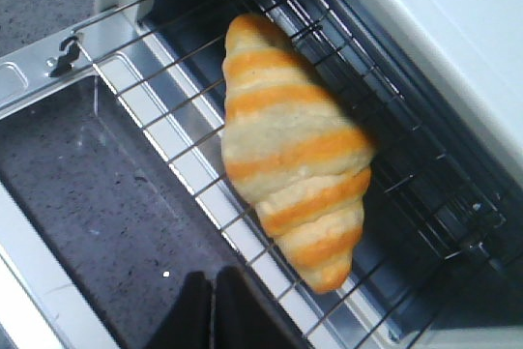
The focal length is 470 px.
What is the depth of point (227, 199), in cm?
30.1
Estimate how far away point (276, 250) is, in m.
0.30
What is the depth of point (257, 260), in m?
0.29
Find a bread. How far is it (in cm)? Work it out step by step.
Pixel: (296, 157)
Opposite edges: (223, 63), (359, 238)
Size in pixels = sqrt((359 - 223)^2 + (238 - 63)^2) = 222 px
Physical size ≈ 11.9 cm
Depth = focal length * physical size / size in pixels = 470 * 11.9 / 222 = 25.2 cm
